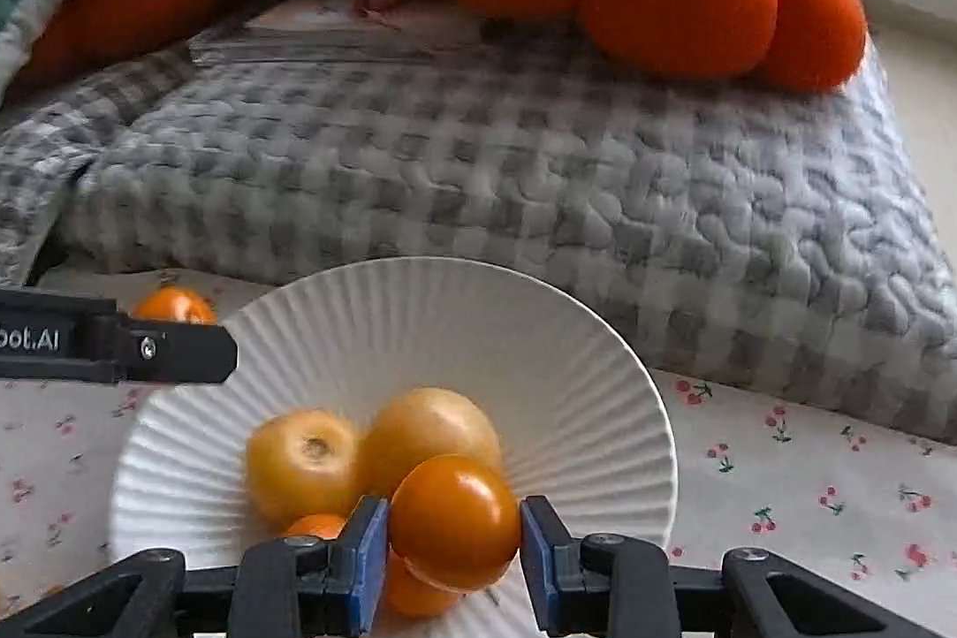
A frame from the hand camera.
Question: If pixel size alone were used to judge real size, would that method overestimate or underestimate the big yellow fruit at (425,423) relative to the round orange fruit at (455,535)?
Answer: underestimate

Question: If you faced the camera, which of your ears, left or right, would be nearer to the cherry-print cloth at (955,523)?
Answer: left

